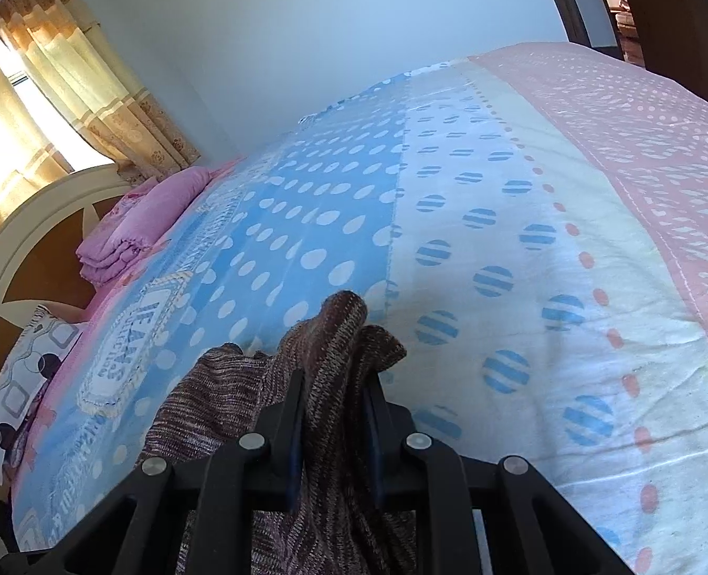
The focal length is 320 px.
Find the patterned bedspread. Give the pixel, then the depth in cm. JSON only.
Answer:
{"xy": [511, 229], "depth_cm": 23.5}

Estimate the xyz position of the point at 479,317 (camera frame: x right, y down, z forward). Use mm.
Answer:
(83, 19, 200)

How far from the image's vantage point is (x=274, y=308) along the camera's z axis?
31.9cm

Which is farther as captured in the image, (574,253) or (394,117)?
(394,117)

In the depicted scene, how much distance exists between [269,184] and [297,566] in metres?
0.660

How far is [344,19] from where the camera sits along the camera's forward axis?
4.625ft

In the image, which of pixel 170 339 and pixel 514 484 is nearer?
pixel 514 484

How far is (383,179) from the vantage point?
15.63 inches

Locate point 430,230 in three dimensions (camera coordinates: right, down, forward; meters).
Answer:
(0.069, -0.051, 0.280)

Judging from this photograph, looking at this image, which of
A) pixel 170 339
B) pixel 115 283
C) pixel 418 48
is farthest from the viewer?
pixel 418 48

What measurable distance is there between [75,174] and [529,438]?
1.671m

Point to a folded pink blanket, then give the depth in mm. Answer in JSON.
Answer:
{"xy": [139, 229], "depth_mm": 891}

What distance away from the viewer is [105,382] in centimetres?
41.2

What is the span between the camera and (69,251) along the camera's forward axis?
936 mm

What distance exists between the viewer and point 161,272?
62.2 cm

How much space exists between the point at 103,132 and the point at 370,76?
4.991ft

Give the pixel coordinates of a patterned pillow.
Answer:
[29, 375]

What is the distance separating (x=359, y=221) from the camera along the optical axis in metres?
0.350

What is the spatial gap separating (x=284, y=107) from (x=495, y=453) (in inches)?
87.45

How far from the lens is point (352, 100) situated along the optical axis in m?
1.009
